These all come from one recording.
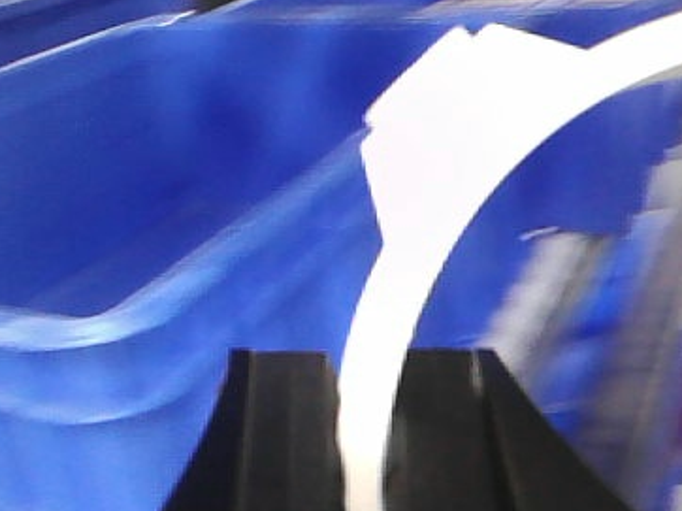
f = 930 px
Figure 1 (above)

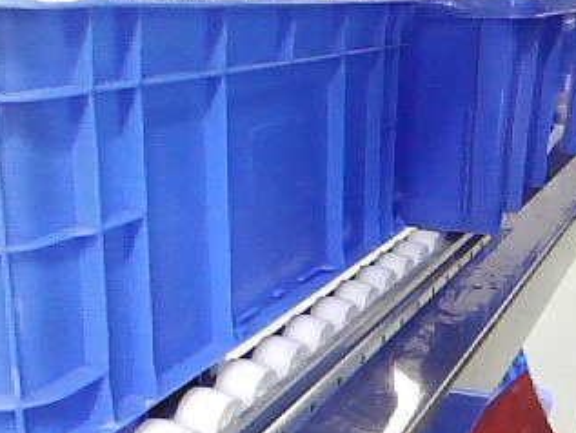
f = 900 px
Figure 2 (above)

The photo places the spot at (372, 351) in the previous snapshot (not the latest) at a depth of 10.7 cm.
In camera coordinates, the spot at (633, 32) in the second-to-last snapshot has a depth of 10.3 cm.
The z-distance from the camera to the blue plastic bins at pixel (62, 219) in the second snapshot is 31.5 cm.
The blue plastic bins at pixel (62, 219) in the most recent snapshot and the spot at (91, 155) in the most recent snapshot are 2.5 cm apart.
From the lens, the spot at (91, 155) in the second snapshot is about 31.4 cm away.
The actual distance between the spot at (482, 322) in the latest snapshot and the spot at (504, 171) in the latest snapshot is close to 26.6 cm.
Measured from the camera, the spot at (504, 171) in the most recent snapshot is 67.3 cm away.
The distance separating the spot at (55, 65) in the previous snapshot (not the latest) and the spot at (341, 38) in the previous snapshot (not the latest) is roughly 19.7 cm.
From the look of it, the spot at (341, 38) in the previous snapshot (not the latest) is 64.9 cm from the camera.
